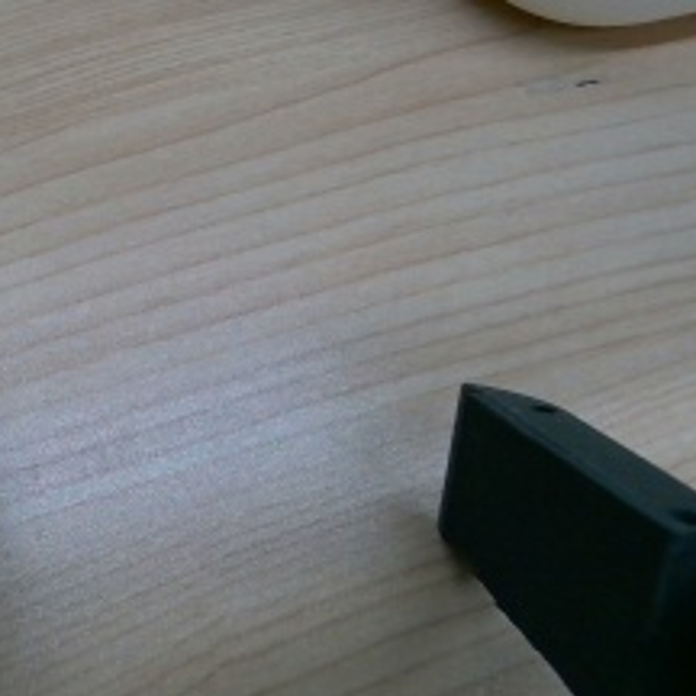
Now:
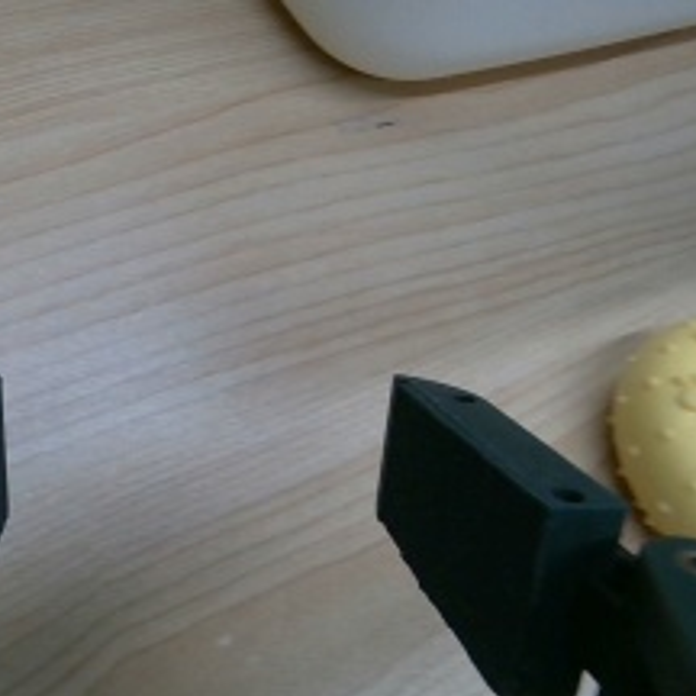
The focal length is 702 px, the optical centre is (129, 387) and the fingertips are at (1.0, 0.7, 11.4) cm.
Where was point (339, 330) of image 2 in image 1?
[543, 332]
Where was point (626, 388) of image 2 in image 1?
out of view
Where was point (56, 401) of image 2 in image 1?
[165, 416]
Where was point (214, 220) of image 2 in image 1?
[368, 199]
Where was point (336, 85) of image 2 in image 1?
[520, 41]
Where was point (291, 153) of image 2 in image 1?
[465, 119]
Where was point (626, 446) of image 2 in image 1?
out of view
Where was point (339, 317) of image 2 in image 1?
[543, 315]
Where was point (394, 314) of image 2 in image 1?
[621, 311]
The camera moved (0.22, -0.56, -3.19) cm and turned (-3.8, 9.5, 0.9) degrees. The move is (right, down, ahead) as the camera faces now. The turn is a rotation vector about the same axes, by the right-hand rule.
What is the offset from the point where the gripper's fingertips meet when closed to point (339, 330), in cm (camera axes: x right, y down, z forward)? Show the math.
Same point in image 1: (543, 332)
Lens distortion: small
Corrected for the turn = (543, 332) rotated by (3.8, -9.5, -0.9) degrees = (400, 286)
Shift in x = 400 - 339 = 61 px
Pixels from centre = 400 - 129 = 271 px
Depth = (focal length * move right - pixels from centre * move ahead) / shift = (702 * 0.22 - 271 * (-3.19)) / 61 = (154.44 - (-864.49)) / 61 = 1018.93 / 61 = 16.7 cm
Right of the camera = (x - centre x) * depth / focal length = (339 - 129) * 16.7 / 702 = 5.0 cm
Down from the camera = (y - centre y) * depth / focal length = (330 - 387) * 16.7 / 702 = -1.4 cm
Offset = (right, down, depth) - fingertips = (5.0, -1.4, 16.7) - (1.0, 0.7, 11.4) = (4.0, -2.1, 5.3) cm
Between the fingers? no
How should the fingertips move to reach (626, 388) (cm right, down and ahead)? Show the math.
Same point in image 1: out of view, so can't triangulate
Depth ≈ 15.1 cm
Right of the camera = (x - centre x) * depth / focal length = (626 - 129) * 15.1 / 702 = 10.7 cm
Down from the camera = (y - centre y) * depth / focal length = (388 - 387) * 15.1 / 702 = 0.0 cm
Offset = (right, down, depth) - fingertips = (10.7, 0.0, 15.1) - (1.0, 0.7, 11.4) = (9.7, -0.7, 3.7) cm
Between the fingers? no
